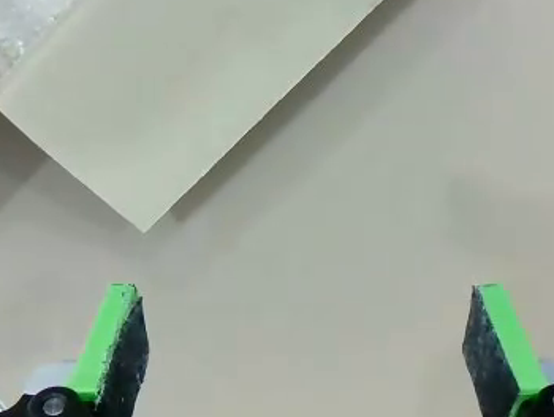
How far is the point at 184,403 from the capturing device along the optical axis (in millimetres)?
394

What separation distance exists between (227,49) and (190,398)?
242 mm

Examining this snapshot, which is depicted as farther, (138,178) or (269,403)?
(269,403)

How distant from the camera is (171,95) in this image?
1.075ft

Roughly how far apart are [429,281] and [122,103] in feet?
0.751

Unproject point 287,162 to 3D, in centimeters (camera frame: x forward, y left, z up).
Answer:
(38.4, -0.7, 3.1)

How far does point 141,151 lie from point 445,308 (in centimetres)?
22.4

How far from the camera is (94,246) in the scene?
1.311ft

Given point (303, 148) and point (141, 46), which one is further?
point (303, 148)

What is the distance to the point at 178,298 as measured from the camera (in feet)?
1.290

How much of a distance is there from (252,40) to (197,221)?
5.17 inches

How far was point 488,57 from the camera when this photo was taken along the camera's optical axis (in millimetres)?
368

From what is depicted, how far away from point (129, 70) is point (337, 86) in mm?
142

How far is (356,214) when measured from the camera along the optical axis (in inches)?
14.94

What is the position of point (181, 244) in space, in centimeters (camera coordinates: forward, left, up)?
(39.2, 6.6, -2.6)

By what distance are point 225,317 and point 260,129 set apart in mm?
132

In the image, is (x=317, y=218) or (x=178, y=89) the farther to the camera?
(x=317, y=218)

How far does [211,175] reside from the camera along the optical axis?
38.9 centimetres

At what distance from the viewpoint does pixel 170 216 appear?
1.289ft

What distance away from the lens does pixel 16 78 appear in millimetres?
300

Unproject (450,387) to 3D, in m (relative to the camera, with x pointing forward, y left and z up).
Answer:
(0.375, -0.119, -0.127)
